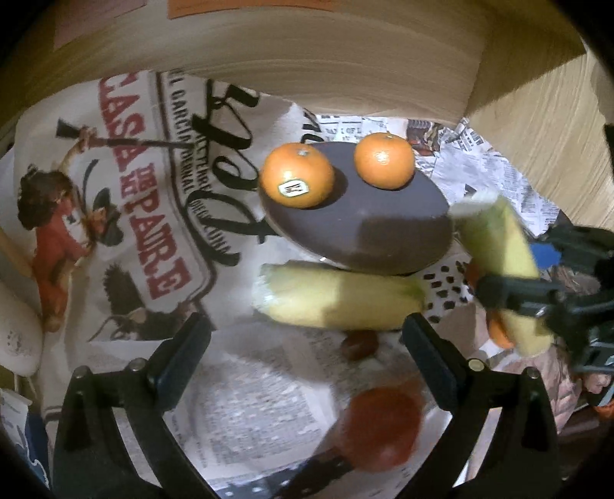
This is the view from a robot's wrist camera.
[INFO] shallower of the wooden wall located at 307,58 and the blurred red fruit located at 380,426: The blurred red fruit.
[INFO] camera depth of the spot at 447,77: 11 in.
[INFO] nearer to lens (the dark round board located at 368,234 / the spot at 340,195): The dark round board located at 368,234.
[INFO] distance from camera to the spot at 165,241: 7 in.
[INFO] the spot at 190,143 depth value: 7 in.
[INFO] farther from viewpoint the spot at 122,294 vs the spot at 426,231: The spot at 426,231.
